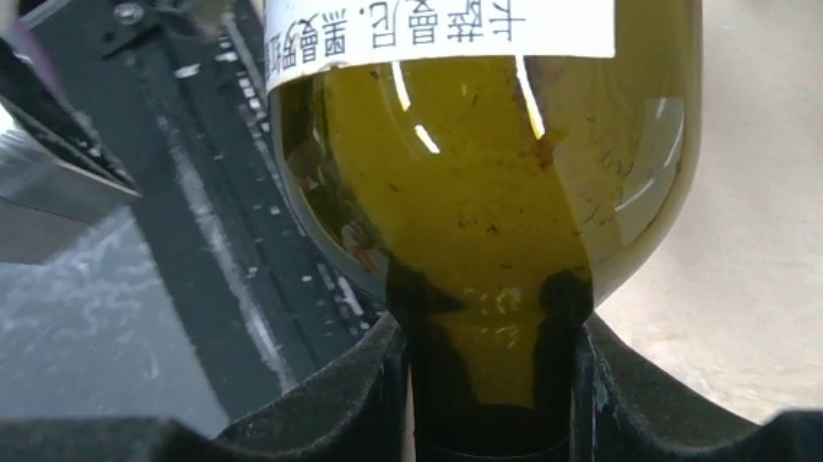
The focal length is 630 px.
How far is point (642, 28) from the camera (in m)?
0.09
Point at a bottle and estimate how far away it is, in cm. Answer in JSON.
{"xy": [489, 148], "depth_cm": 8.4}
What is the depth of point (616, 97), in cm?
8.7
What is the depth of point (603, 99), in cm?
8.6
